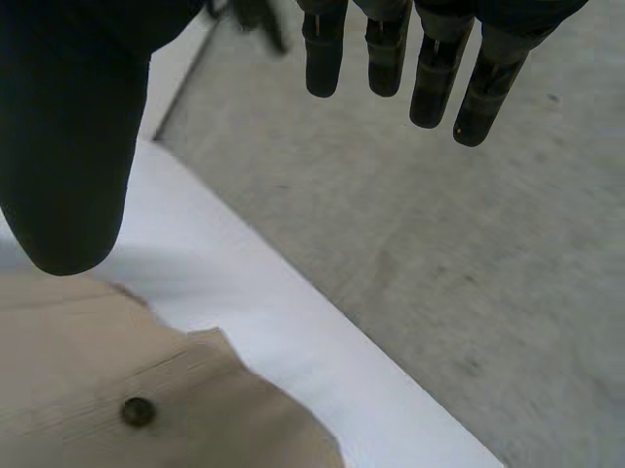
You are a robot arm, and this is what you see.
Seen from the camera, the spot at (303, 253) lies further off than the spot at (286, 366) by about 26.5 cm.
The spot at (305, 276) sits 66.7 cm from the camera.
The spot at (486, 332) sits 52.4 cm from the camera.
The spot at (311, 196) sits 67.5 cm from the camera.
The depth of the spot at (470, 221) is 54.5 cm.
